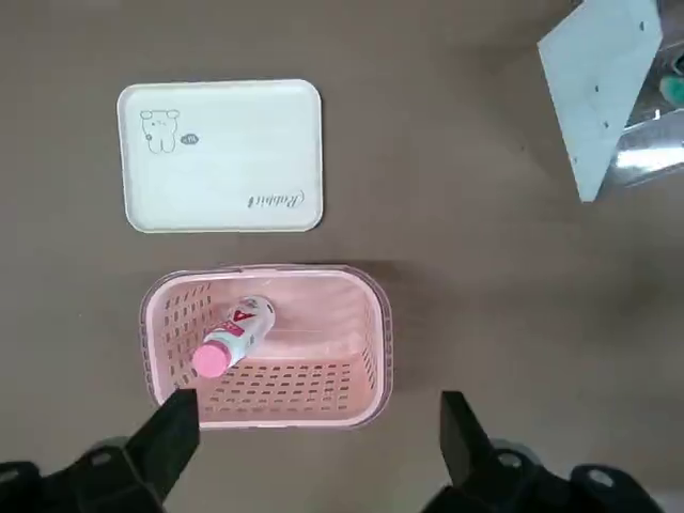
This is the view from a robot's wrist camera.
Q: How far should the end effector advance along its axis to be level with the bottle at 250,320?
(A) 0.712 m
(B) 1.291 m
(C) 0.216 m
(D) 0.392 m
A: D
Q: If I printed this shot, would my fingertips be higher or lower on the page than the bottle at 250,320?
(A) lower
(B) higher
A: A
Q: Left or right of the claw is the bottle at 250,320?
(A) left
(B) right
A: A
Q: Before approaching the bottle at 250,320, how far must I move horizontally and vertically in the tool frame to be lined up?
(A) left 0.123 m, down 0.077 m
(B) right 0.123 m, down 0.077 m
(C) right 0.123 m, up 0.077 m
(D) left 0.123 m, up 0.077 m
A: A
